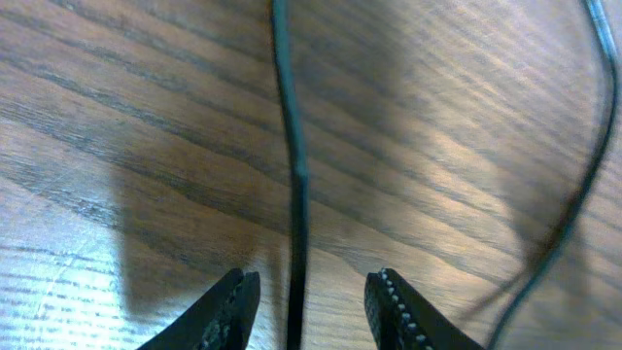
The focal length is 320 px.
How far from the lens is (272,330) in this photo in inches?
4.34

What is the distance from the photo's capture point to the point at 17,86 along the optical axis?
0.265 feet

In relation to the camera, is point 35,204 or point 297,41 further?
point 297,41

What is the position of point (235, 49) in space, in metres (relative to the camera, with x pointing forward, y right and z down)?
(0.098, -0.024, -0.040)

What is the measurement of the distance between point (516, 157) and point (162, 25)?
0.492ft

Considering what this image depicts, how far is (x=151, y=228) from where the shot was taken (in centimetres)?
9.4

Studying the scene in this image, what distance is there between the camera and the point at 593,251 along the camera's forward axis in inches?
6.61

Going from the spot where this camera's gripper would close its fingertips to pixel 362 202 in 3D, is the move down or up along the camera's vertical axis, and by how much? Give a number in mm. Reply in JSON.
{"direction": "up", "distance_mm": 24}

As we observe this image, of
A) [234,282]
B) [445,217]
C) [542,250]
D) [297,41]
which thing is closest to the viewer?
[234,282]

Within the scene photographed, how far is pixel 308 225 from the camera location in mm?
111

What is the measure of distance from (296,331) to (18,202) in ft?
0.303

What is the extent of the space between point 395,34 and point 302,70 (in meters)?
0.039

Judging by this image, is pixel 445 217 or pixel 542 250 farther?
pixel 542 250

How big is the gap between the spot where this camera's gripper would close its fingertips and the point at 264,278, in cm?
2.0

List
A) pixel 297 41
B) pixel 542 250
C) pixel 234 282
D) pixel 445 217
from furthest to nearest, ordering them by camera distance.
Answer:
1. pixel 542 250
2. pixel 445 217
3. pixel 297 41
4. pixel 234 282

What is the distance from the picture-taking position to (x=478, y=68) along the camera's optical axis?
0.131 meters

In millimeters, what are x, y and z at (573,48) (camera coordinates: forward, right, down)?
(150, 125, -61)

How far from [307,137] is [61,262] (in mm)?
81

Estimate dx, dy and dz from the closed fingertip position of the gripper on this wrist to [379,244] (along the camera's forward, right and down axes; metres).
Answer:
(0.027, 0.026, -0.007)

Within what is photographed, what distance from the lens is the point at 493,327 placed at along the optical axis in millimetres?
147

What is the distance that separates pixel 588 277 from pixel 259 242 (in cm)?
18.1

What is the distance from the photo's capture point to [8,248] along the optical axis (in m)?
0.083

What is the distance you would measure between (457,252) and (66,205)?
5.57 inches

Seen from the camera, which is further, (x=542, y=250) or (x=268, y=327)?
(x=542, y=250)

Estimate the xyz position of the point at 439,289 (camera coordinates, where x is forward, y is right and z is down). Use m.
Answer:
(0.134, 0.054, 0.048)

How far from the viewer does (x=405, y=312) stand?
0.072m

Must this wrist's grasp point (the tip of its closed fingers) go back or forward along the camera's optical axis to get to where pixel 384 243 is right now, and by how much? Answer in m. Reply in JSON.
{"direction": "forward", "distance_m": 0.027}
